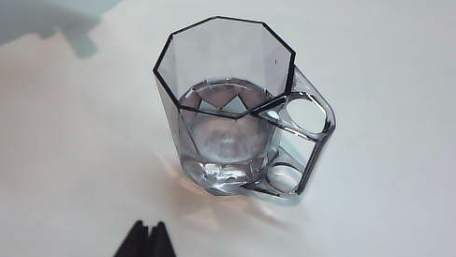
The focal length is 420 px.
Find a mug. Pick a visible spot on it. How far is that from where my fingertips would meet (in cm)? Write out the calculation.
Where the fingertips would meet: pixel (151, 240), depth ~ 9.6 cm
Mug: pixel (228, 78), depth ~ 29.3 cm
Ahead = object depth - fingertip depth = 29.3 - 9.6 = 19.7 cm
Right of the fingertips ~ 3.5 cm
Down from the fingertips ~ -3.5 cm
Total distance = sqrt(ahead**2 + right**2 + down**2) = sqrt(19.7**2 + 3.5**2 + (-3.5)**2) = 20.3 cm
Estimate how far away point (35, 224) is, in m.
0.294
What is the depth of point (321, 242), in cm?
27.3
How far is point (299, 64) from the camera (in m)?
0.378
